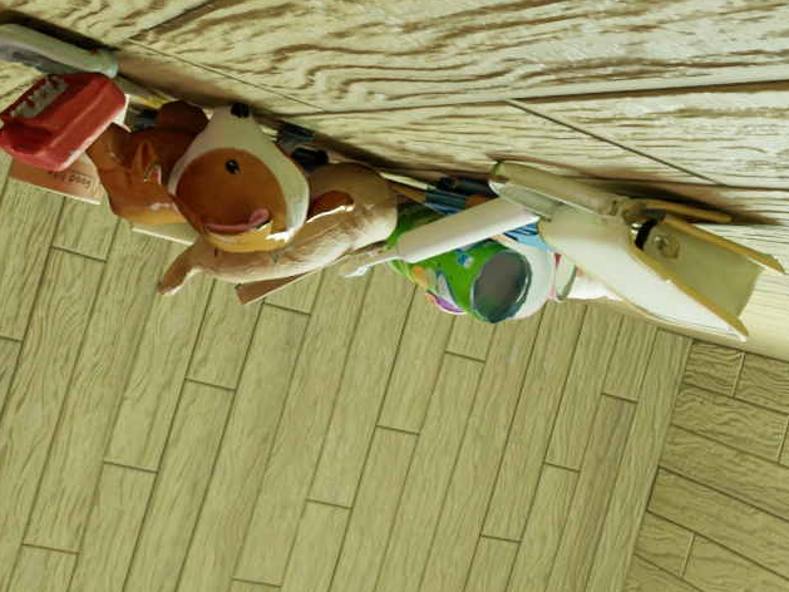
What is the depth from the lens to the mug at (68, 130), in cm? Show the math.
Edges: (95, 73), (64, 196)
Physical size across the line of sight ≈ 11.5 cm
Apparent size = sqrt((95 - 64)^2 + (196 - 73)^2) = 127 px
Focal length ≈ 1150 px
Depth = focal length * physical size / apparent size = 1150 * 11.5 / 127 = 104.1 cm
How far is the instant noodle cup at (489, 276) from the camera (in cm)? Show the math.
Edges: (427, 284), (555, 271)
Physical size across the line of sight ≈ 12.3 cm
Apparent size = sqrt((555 - 427)^2 + (284 - 271)^2) = 129 px
Depth = focal length * physical size / apparent size = 1150 * 12.3 / 129 = 109.7 cm
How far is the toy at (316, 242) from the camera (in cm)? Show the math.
Edges: (158, 292), (391, 186)
Physical size across the line of sight ≈ 22.3 cm
Apparent size = sqrt((391 - 158)^2 + (292 - 186)^2) = 256 px
Depth = focal length * physical size / apparent size = 1150 * 22.3 / 256 = 100.2 cm
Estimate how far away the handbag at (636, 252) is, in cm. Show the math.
Edges: (497, 194), (781, 263)
Physical size across the line of sight ≈ 19.4 cm
Apparent size = sqrt((781 - 497)^2 + (263 - 194)^2) = 292 px
Depth = focal length * physical size / apparent size = 1150 * 19.4 / 292 = 76.4 cm
